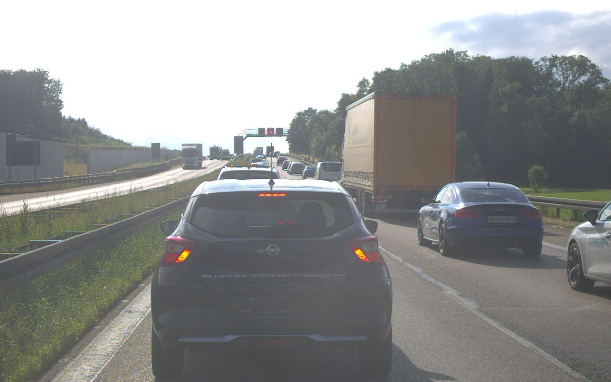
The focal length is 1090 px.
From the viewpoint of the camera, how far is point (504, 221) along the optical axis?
19.3m

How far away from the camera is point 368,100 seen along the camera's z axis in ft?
128

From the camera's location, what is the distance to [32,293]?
34.0ft

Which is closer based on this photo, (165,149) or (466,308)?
(165,149)

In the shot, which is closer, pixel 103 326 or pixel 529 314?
pixel 103 326

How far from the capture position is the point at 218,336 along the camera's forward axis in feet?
24.6

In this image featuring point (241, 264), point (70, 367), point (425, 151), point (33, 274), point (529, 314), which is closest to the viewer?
point (241, 264)

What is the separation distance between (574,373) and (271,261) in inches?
105

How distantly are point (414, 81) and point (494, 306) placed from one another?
2132 cm

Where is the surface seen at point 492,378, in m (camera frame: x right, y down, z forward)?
(1.41, 1.41, 8.14)

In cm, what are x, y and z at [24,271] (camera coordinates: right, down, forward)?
(-257, 77, 1004)

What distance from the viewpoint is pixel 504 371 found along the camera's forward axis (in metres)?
8.42

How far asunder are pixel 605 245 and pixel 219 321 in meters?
7.25

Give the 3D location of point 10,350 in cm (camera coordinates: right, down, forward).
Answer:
(-221, 122, 821)

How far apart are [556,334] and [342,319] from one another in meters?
3.63

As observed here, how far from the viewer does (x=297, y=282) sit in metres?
7.57

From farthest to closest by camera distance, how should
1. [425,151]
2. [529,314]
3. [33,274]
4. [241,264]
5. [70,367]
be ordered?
[425,151]
[529,314]
[33,274]
[70,367]
[241,264]

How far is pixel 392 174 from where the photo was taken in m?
33.6

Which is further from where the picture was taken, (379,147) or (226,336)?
(379,147)

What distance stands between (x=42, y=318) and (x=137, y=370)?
1.80 m

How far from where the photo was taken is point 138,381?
791cm

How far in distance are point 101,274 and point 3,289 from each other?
4.18 metres

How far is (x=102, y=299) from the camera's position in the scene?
39.8 ft
